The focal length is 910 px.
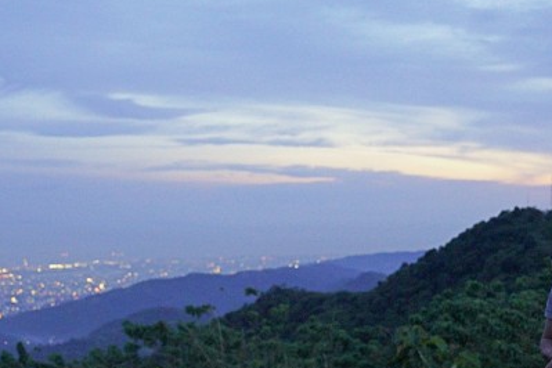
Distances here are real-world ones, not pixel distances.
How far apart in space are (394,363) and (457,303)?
1.10m

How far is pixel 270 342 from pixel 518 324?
2054 millimetres

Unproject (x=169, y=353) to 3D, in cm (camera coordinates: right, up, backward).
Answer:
(-95, -152, -803)

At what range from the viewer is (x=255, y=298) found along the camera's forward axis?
849 centimetres

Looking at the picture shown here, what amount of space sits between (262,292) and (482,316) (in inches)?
88.3

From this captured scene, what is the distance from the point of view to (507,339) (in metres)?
7.20

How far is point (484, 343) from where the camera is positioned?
22.7 feet

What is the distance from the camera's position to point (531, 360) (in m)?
6.96

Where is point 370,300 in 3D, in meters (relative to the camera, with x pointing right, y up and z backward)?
(2.36, -2.96, -22.92)

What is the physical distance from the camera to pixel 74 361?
8801 millimetres

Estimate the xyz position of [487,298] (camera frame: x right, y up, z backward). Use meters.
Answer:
(2.19, -1.19, -9.48)

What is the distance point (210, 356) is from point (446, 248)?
921 inches

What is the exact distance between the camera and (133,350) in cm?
856

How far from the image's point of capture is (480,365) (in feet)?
21.4

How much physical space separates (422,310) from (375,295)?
1640 centimetres

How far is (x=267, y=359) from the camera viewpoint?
7.60 meters

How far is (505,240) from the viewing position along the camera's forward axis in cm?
2881
